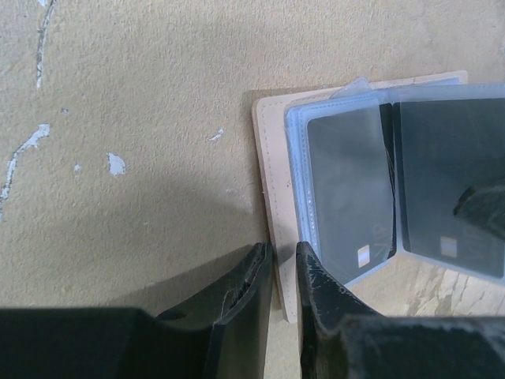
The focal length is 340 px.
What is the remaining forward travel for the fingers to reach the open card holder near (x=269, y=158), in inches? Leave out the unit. 0.9
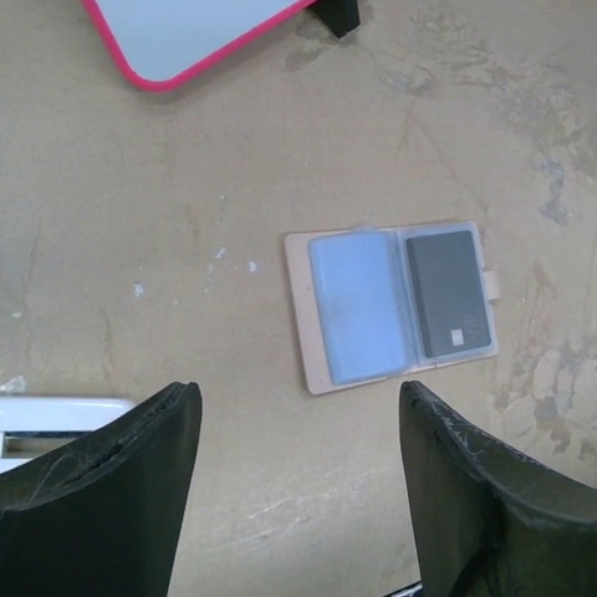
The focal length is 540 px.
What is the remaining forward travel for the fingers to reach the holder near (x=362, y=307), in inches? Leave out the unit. 6.2
